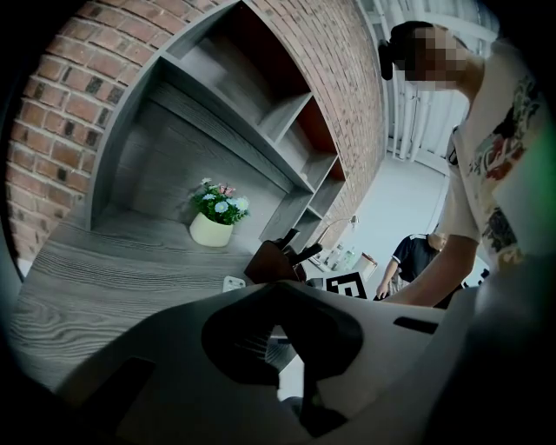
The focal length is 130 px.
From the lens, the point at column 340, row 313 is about 4.8 centimeters away.
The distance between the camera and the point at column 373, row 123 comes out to 92.2 centimeters.
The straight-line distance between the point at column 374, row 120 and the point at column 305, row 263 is 147.6 centimeters.
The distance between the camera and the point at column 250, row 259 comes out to 44.0 centimeters.
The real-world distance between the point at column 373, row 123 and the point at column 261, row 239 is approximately 146.0 centimeters.
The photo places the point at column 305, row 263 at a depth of 72.6 centimeters.
